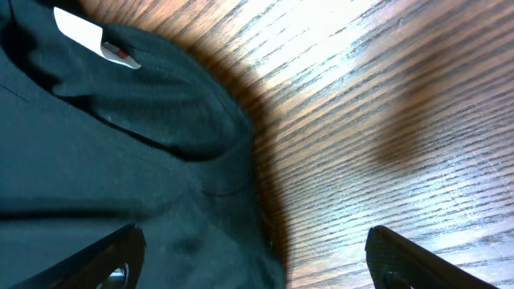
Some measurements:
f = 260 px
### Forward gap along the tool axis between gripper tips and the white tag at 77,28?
0.066 m.

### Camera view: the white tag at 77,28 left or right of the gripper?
Left.

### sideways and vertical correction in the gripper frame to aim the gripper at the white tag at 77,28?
0.087 m to the left, 0.070 m up.

